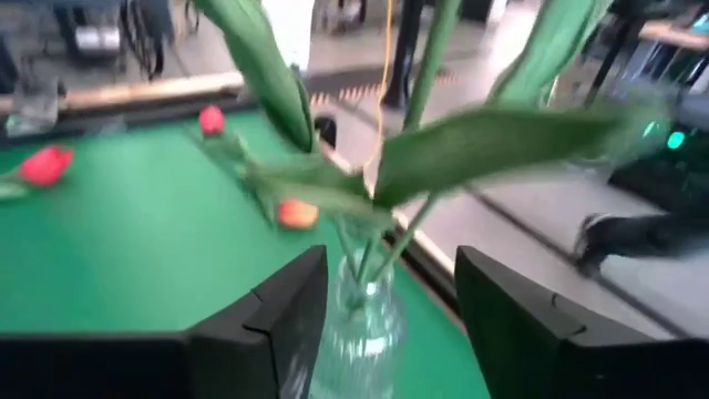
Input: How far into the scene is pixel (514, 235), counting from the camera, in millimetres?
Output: 1891
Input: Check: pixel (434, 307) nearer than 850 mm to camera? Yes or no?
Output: yes
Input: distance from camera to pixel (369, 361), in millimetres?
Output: 206
